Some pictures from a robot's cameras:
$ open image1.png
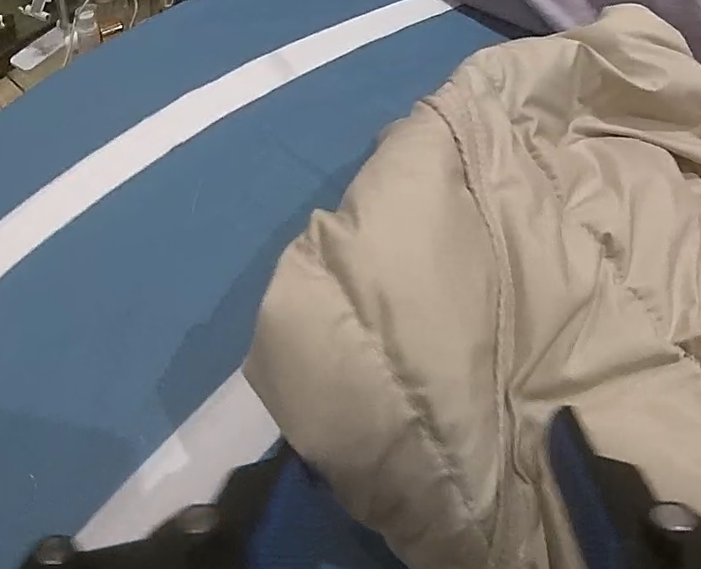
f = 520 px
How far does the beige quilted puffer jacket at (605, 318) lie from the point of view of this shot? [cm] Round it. 12
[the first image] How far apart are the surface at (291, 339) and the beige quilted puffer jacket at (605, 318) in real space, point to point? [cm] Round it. 8
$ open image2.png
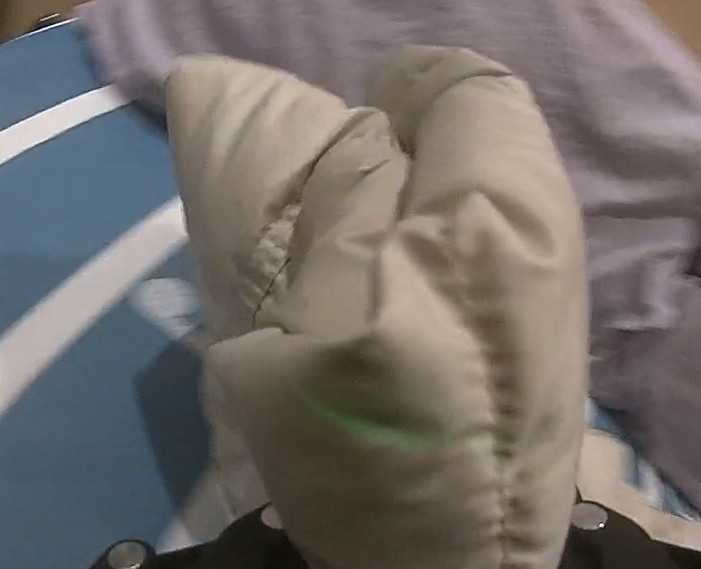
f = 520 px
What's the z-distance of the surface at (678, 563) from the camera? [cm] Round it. 6
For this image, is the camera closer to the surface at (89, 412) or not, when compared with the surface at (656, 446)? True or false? True
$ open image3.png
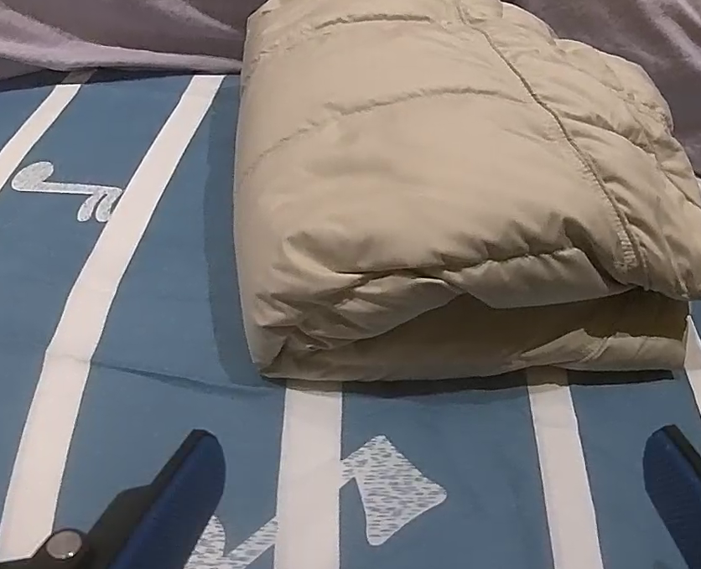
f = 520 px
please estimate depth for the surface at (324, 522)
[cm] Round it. 22
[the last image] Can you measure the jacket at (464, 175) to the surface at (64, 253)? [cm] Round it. 25
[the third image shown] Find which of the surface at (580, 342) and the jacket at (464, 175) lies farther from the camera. surface at (580, 342)
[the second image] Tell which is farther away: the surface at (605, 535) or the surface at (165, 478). surface at (165, 478)
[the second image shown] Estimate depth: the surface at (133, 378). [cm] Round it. 26
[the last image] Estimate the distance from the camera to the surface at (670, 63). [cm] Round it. 40
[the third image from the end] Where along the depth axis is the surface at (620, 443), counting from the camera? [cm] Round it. 11
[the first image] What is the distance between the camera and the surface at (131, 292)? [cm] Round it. 20
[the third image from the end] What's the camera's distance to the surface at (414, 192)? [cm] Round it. 12
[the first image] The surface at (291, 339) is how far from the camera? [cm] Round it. 10
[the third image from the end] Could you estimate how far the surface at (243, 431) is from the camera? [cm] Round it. 17
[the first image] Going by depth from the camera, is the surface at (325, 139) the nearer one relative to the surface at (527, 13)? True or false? True
